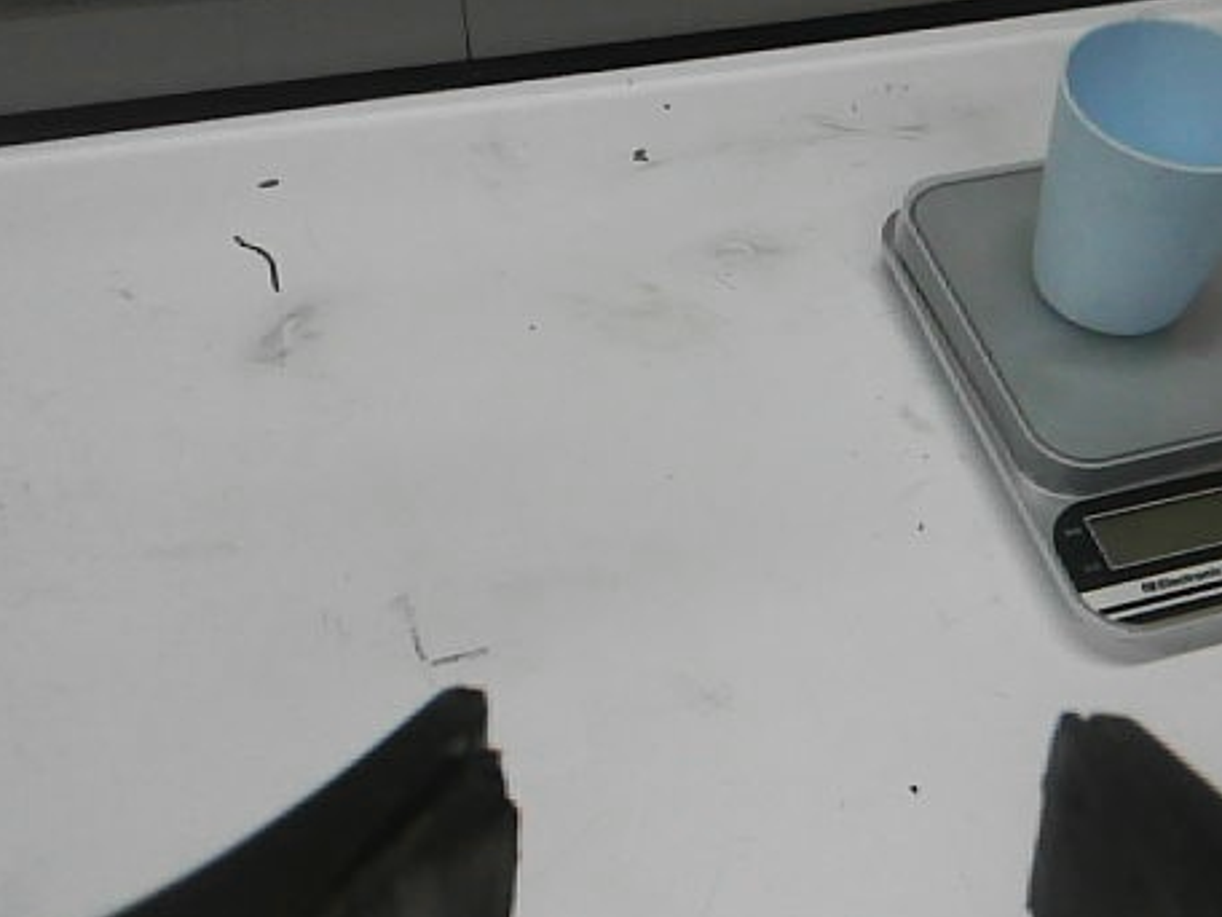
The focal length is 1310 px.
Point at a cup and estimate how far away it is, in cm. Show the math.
Pixel: (1172, 121)
Endpoints: (1104, 330), (1205, 27)
Apparent size = √((1205 - 1104)² + (330 - 27)²) = 319 px
Physical size ≈ 10.1 cm
Distance = focal length · physical size / apparent size = 1310 · 10.1 / 319 = 41.5 cm
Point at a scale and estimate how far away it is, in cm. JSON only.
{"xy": [1215, 481], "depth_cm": 44.2}
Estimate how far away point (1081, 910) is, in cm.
10.8
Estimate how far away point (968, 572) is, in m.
0.44
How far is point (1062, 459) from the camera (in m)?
0.42
